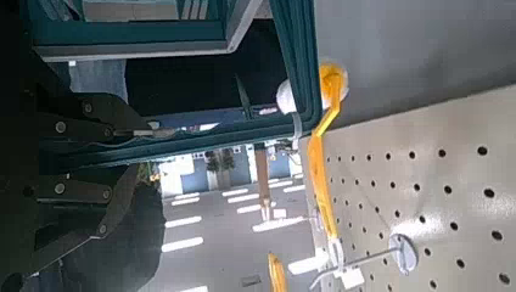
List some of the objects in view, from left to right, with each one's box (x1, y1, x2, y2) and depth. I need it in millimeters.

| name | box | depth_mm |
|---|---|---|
| metal pegboard hook | [309, 234, 419, 290] | 254 |
| white pegboard | [324, 86, 516, 292] | 208 |

